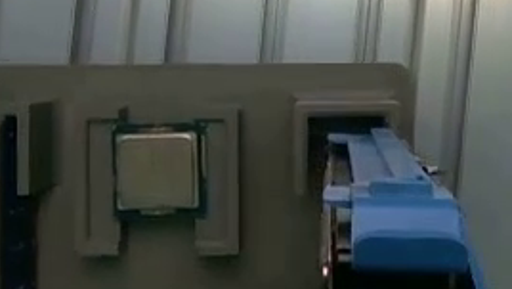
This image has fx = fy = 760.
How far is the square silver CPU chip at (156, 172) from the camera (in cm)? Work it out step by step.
Real size ~ 3.3 cm
Edge pixels: (115, 172), (199, 172)
Size in the image = 199 - 115 = 84 px
Depth = focal length * real size / size in the image = 760 * 3.3 / 84 = 29.9 cm
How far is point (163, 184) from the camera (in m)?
0.299
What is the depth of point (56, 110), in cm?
30.8
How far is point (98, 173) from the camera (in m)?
0.301
